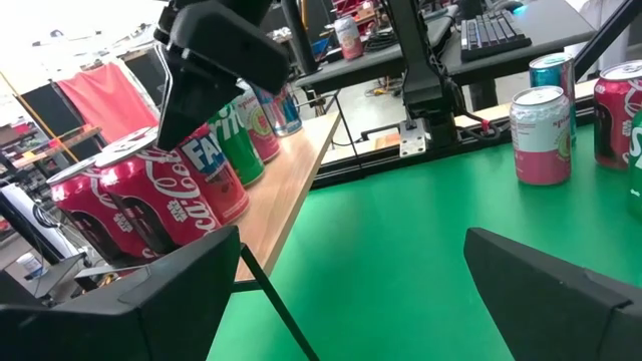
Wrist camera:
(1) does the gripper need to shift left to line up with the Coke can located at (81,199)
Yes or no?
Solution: yes
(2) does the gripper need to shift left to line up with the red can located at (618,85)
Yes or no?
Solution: no
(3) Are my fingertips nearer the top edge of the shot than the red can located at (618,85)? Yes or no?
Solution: no
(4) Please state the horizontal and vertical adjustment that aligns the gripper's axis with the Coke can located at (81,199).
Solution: 22.3 centimeters left, 5.4 centimeters down
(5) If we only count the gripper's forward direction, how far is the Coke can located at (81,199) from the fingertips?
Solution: 16.3 centimeters
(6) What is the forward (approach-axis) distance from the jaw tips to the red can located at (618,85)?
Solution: 28.7 centimeters
